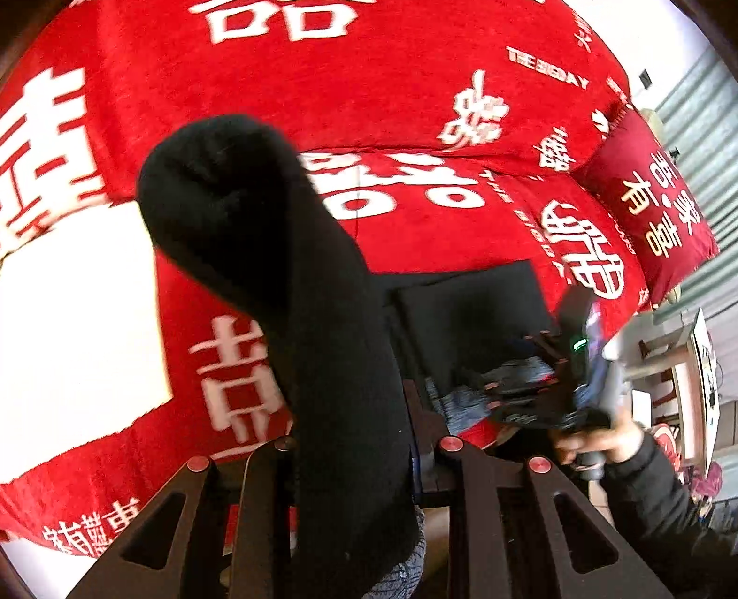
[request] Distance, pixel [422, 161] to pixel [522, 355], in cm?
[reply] My estimate is 42.5 cm.
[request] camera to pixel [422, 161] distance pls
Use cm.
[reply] It's about 53.0 cm away.
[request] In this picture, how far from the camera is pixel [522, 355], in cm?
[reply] The camera is 28.4 cm from pixel [522, 355].
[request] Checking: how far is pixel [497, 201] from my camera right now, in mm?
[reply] Approximately 527 mm.
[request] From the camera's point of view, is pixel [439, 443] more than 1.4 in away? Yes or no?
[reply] Yes.
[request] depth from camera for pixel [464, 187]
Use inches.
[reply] It's 20.3 in away.
